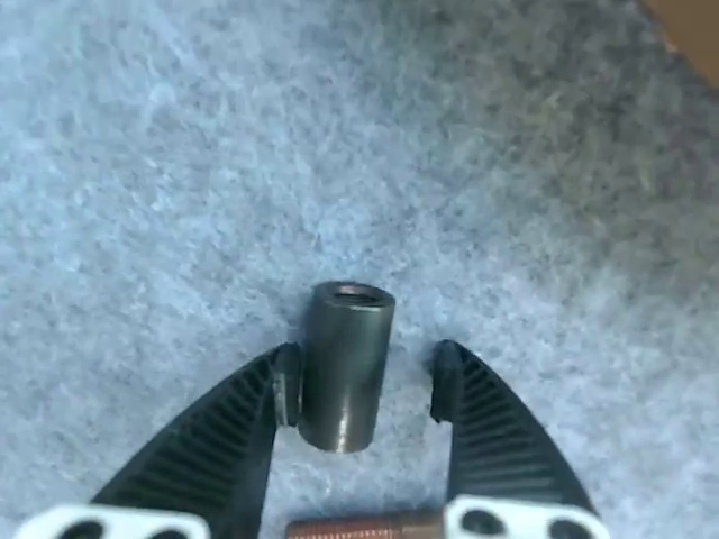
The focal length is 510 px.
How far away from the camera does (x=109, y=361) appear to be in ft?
0.483

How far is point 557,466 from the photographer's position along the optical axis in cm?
8.9

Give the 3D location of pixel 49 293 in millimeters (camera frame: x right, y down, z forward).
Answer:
(-84, 8, 143)

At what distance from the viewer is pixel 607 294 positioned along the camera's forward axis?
14.3 centimetres

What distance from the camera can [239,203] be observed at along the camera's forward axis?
0.450ft

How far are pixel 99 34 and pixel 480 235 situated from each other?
11.0cm

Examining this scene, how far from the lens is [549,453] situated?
9.2 centimetres

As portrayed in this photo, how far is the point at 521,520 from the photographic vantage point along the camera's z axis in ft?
0.260

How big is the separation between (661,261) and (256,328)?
0.114 m

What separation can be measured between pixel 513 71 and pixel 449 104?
1.8cm

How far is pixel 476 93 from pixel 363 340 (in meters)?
0.070

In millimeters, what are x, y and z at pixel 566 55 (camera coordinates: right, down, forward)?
(55, -53, 129)

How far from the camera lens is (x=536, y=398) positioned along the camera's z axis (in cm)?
15.0

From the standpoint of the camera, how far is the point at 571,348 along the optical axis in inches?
5.78

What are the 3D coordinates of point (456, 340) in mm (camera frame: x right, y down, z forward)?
(30, 22, 146)

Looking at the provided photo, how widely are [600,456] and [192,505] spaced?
12.6 cm

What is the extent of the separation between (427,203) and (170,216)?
0.070 meters

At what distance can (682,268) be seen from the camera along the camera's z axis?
14.2 centimetres
